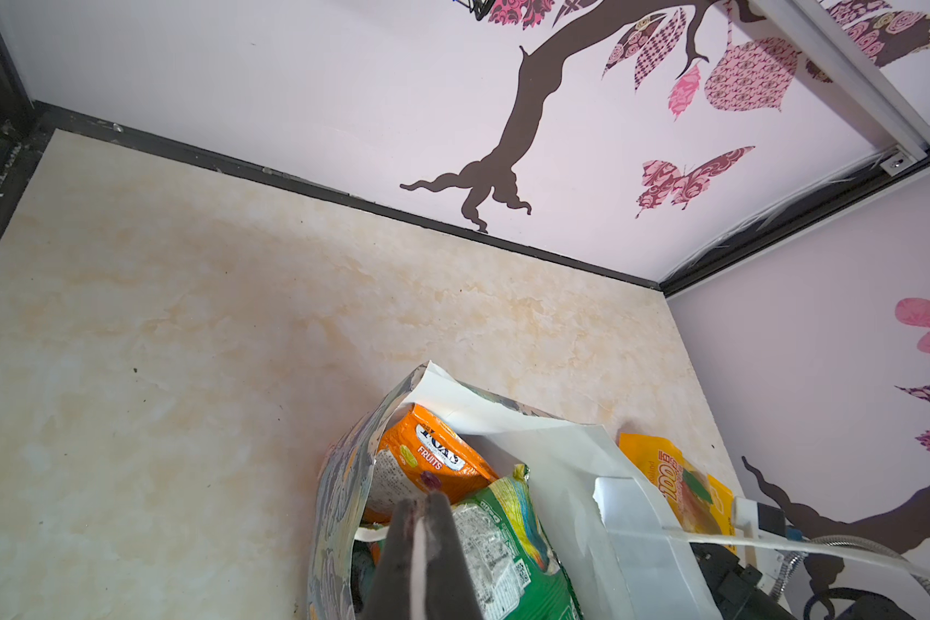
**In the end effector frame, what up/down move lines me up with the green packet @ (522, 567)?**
Approximately 13.5 centimetres down.

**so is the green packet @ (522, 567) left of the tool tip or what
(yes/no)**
no

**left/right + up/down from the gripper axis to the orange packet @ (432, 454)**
You'd move 1.2 centimetres to the right and 9.9 centimetres down.

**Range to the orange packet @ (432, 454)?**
About 24.3 centimetres from the camera.

